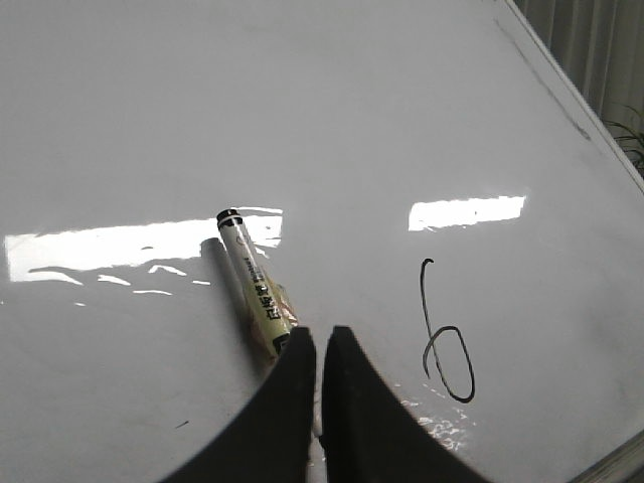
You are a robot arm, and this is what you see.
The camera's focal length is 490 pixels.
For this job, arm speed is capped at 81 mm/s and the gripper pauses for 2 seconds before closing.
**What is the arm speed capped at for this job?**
The arm speed is capped at 81 mm/s.

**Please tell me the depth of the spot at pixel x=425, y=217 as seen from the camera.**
approximately 39.3 centimetres

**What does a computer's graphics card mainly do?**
Renders images for display

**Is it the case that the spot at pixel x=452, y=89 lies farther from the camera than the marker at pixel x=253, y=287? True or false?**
true

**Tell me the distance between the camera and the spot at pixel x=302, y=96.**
approximately 40.0 centimetres

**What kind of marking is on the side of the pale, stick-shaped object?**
It has dark printed lettering along its side.

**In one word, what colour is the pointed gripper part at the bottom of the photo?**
Black

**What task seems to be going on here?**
Handling a marker

